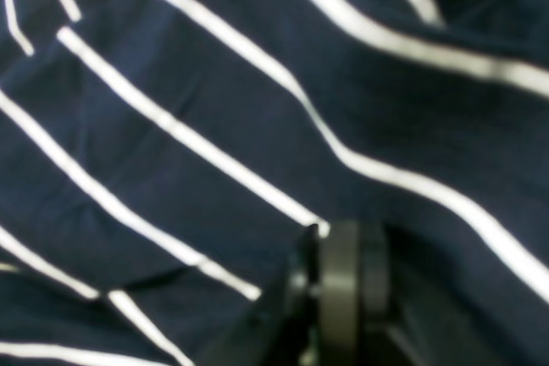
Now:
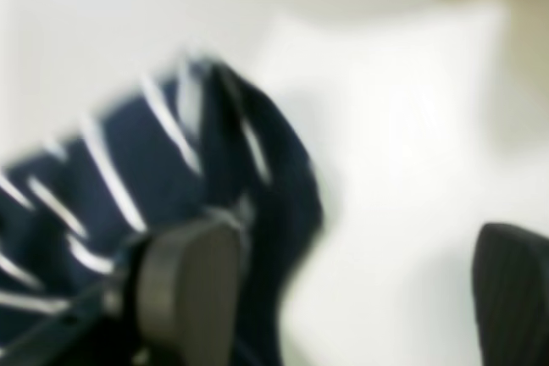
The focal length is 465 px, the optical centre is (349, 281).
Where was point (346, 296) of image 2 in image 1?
out of view
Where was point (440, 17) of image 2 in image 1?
out of view
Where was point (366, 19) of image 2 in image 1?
out of view
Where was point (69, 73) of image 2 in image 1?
out of view
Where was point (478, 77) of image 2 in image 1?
out of view
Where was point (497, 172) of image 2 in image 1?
out of view
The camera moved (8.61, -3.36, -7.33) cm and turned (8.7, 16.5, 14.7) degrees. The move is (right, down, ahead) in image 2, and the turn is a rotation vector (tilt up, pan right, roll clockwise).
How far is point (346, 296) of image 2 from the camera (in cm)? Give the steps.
Same point in image 1: out of view, so can't triangulate
Estimated depth: about 18.7 cm
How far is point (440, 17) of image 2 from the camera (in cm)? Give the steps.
Same point in image 1: out of view, so can't triangulate
Estimated depth: about 20.1 cm
